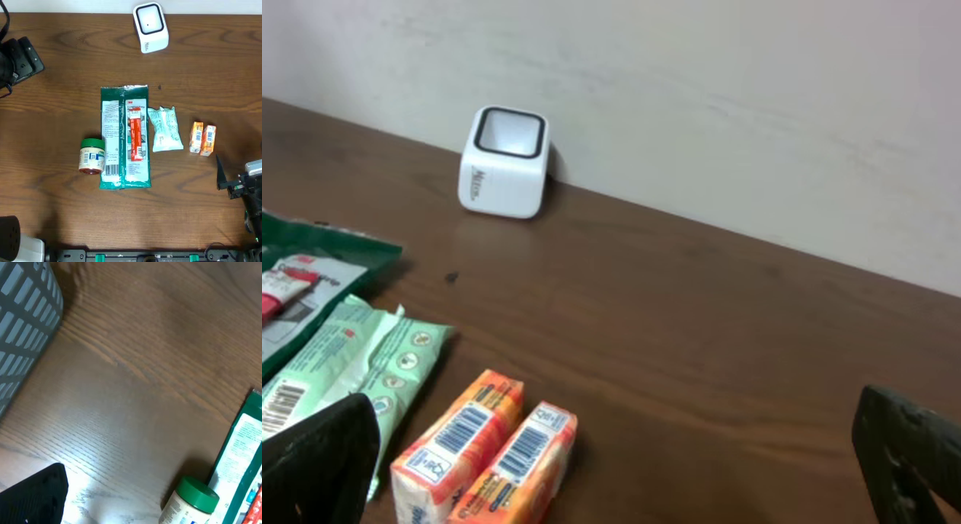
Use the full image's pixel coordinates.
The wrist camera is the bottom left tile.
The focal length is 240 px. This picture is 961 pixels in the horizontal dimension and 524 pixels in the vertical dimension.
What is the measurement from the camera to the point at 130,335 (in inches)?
15.47

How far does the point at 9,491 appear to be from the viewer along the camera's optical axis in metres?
0.077

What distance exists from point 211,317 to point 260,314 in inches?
3.63

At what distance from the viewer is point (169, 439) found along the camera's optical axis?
0.391m

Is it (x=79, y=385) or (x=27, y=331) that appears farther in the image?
(x=79, y=385)

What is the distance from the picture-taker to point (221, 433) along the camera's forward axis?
38.9cm

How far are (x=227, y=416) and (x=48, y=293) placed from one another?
31.9 centimetres

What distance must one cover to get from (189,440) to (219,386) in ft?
0.347

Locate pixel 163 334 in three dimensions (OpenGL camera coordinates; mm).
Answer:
(55, 98, -392)

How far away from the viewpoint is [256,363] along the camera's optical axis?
388 millimetres

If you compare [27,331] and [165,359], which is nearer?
[27,331]

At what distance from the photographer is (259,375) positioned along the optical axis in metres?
0.387

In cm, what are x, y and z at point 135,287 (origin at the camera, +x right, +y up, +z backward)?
(0.9, 17.3, -39.3)

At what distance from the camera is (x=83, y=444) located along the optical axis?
39.5 centimetres

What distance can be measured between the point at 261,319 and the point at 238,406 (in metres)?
0.160

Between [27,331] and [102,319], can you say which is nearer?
[27,331]

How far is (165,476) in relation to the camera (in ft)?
1.285
